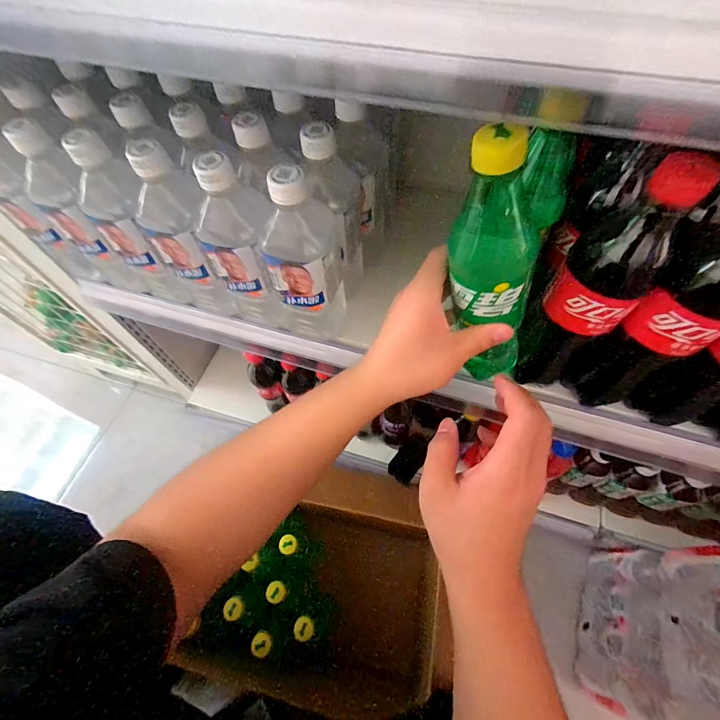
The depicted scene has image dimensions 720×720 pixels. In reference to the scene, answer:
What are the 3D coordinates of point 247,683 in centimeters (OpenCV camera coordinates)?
(-15.4, 44.4, 49.2)

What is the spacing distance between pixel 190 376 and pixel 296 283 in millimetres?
626

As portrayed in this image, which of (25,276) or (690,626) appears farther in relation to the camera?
(25,276)

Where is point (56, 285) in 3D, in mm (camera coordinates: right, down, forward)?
(-469, -115, 555)

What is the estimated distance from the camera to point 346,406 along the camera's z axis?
30.2 centimetres

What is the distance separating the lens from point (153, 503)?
306mm

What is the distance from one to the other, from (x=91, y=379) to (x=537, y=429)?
1.213 metres

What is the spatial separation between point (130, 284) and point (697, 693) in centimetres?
86.9

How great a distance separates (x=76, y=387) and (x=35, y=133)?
3.199 feet

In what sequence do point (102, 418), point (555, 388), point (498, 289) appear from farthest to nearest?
point (102, 418), point (555, 388), point (498, 289)

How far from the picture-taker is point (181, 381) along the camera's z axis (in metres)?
0.836

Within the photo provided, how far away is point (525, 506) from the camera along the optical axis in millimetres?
247

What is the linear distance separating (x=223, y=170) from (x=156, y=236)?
11.0cm

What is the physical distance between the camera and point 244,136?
32.5 centimetres

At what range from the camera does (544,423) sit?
26.5cm

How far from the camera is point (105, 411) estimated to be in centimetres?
107.9

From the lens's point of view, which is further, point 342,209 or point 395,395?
point 342,209

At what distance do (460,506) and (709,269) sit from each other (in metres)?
0.230

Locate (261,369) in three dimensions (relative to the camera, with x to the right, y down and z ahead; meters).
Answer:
(-0.174, 0.016, 0.638)

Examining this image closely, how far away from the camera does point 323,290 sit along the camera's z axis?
0.350 meters

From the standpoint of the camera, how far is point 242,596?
542 millimetres

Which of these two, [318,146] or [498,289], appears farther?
[318,146]

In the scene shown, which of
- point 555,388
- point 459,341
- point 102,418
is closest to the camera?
point 459,341
